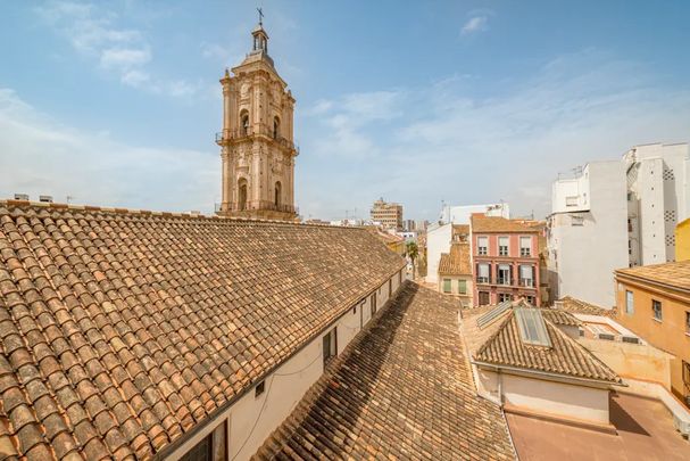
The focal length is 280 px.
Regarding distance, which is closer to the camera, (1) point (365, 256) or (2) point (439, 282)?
(1) point (365, 256)

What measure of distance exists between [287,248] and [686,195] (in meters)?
43.5

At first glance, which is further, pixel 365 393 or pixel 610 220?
pixel 610 220

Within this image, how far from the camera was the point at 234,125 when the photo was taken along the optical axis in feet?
80.0

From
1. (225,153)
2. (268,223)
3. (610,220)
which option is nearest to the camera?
(268,223)

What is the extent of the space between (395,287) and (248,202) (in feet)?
45.6

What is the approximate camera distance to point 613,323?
18.3 meters

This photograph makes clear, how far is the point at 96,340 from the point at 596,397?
14413 millimetres

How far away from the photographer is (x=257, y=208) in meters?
23.0

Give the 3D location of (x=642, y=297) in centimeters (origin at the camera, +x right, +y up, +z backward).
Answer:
(1678, -378, -1574)

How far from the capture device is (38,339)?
3521 mm

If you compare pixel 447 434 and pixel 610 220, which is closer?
pixel 447 434

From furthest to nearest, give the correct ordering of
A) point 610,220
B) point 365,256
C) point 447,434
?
point 610,220
point 365,256
point 447,434

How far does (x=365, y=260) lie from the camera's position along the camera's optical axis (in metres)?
15.6

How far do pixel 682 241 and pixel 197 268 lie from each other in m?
29.7

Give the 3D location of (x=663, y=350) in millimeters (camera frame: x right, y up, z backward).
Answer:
(15880, -5955, -13938)

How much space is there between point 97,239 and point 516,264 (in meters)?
35.8

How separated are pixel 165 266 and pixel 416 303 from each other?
620 inches

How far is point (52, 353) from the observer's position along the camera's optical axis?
350 centimetres

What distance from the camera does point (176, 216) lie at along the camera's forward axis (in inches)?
335

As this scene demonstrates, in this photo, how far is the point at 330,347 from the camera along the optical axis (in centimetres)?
952

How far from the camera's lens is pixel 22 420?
109 inches

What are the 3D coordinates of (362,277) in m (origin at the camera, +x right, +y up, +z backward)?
(0.78, -2.12, -12.73)
